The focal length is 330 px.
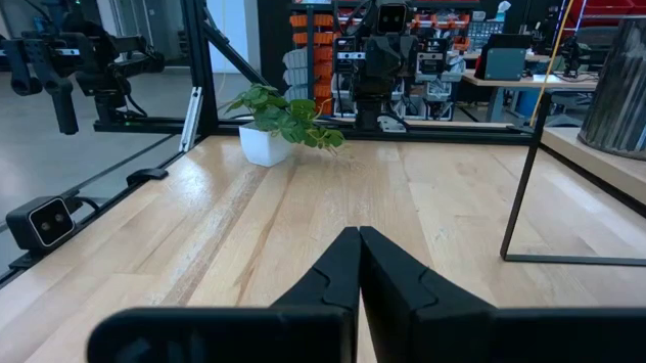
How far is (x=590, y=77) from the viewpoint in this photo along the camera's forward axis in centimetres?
223.6

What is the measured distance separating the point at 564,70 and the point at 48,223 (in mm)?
2999

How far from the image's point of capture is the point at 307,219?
0.433m

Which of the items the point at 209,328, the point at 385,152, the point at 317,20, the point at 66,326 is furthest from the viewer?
the point at 317,20

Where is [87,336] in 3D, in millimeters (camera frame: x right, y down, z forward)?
(-192, 127, 268)

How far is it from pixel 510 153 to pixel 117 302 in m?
0.693

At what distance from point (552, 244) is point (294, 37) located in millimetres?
2785

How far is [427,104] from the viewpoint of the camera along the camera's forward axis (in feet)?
7.632

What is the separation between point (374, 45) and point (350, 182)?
217 millimetres

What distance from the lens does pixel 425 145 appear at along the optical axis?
0.708 m

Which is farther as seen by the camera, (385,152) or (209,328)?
(385,152)

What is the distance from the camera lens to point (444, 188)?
0.515 metres

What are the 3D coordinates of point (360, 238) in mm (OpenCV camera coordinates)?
(11, 16, 94)

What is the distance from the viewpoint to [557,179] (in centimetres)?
54.7

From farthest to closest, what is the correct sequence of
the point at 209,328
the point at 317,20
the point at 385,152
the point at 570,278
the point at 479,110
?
the point at 479,110 > the point at 317,20 > the point at 385,152 > the point at 570,278 > the point at 209,328

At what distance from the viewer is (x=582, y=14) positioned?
3792 mm

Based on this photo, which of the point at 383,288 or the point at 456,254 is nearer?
the point at 383,288

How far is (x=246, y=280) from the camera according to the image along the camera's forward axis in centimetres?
32.9

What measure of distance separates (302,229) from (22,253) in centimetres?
31.3

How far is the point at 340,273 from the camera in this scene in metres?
0.071

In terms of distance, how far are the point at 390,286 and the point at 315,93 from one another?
297.0cm

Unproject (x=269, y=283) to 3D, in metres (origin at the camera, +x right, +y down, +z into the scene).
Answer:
(-0.053, 0.100, 0.324)

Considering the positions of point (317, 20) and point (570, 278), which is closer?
point (570, 278)
